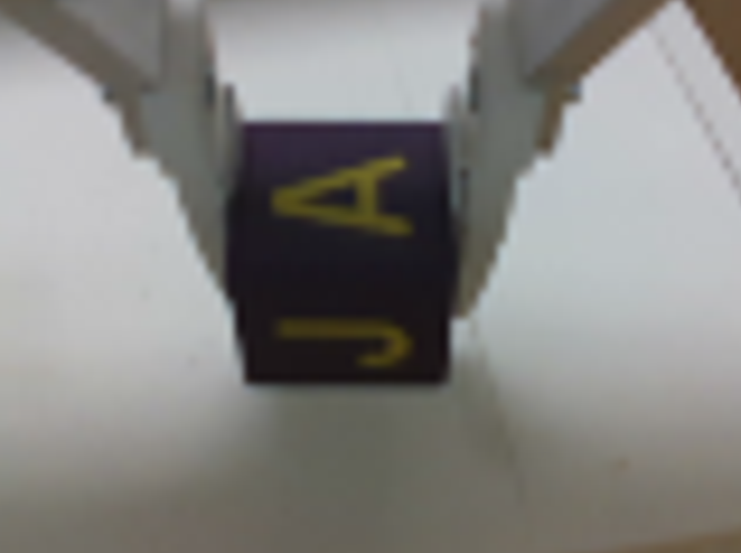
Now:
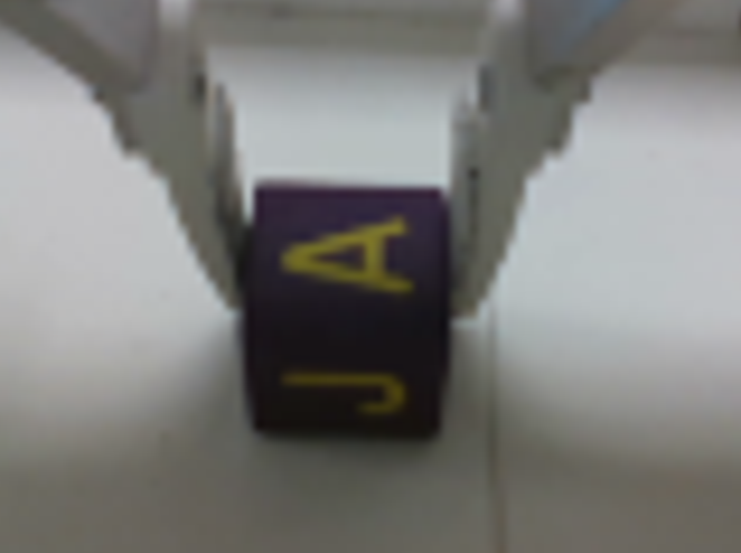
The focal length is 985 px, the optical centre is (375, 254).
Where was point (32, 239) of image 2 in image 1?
[14, 218]
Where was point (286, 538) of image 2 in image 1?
[315, 415]
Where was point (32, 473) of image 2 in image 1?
[83, 411]
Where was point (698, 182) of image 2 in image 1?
hidden
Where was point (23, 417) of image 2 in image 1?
[58, 368]
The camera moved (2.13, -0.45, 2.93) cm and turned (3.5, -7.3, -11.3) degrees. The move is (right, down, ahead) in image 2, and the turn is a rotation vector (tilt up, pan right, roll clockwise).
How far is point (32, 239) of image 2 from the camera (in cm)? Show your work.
Match in image 1: (14, 218)
Lens distortion: small
Corrected for the turn = (14, 218) rotated by (-3.5, 7.3, 11.3) degrees = (158, 223)
Disparity in x = 158 - 32 = 126 px
Pixels from centre = 158 - 375 = -217 px
Depth = (focal length × move right - pixels from centre × move ahead) / disparity = (985 × 2.13 - (-217) × 2.93) / 126 = (2098.05 - (-635.81)) / 126 = 2733.86 / 126 = 21.7 cm
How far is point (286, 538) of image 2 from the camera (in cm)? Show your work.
Match in image 1: (315, 415)
Lens distortion: small
Corrected for the turn = (315, 415) rotated by (-3.5, 7.3, 11.3) degrees = (403, 474)
Disparity in x = 403 - 286 = 117 px
Pixels from centre = 403 - 375 = 28 px
Depth = (focal length × move right - pixels from centre × move ahead) / disparity = (985 × 2.13 - 28 × 2.93) / 117 = (2098.05 - 82.04) / 117 = 2016.01 / 117 = 17.2 cm
